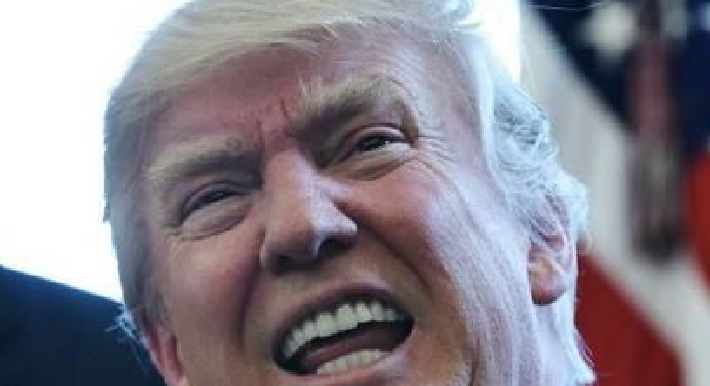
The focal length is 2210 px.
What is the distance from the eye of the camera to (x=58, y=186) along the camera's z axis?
535 cm

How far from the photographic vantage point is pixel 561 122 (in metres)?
4.29

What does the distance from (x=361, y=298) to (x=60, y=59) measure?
3438mm

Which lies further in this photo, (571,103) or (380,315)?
(571,103)

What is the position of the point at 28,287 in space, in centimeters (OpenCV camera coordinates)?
(-45, 13, 301)

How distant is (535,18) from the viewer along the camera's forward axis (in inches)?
173

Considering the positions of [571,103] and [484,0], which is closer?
[484,0]

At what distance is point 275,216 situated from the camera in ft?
6.87

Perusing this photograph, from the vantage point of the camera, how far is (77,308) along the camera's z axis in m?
2.95

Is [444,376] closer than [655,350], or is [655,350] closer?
[444,376]

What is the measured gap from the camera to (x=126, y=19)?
5343 mm

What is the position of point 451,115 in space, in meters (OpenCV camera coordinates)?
(0.10, -0.08, 2.23)

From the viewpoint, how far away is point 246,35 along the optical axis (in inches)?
86.5

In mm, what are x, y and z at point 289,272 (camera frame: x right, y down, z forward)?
(-61, 75, 2079)

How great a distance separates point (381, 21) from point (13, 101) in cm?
327

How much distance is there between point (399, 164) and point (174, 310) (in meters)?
0.28

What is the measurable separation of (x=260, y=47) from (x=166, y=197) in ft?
0.60

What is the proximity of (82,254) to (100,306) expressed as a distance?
91.0 inches

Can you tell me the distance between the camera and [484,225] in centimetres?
216

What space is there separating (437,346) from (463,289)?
62 millimetres

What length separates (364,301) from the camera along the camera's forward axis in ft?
6.76
